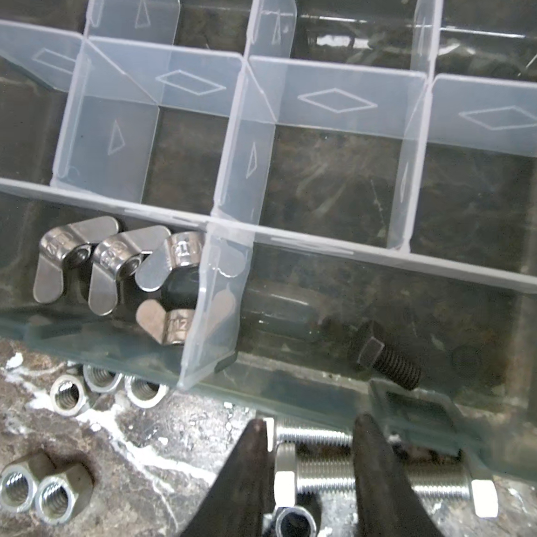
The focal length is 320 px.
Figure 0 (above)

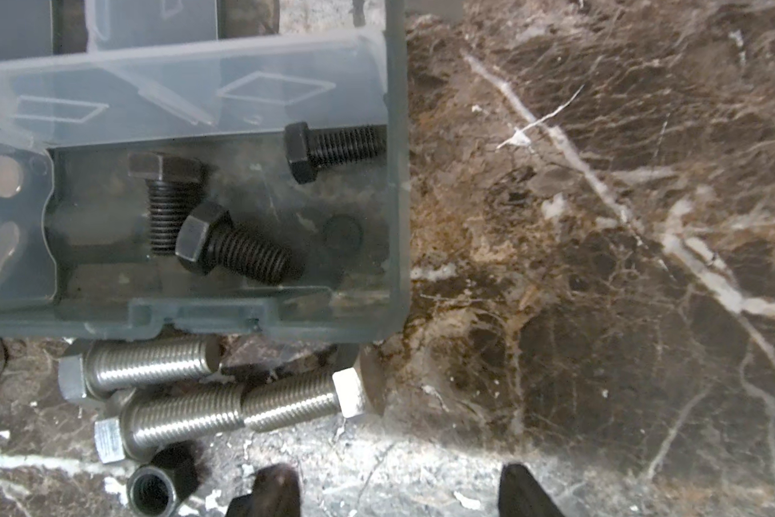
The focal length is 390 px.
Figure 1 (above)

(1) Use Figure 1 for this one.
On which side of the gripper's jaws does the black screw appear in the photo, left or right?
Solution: Left
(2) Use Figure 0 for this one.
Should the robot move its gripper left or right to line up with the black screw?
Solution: Right
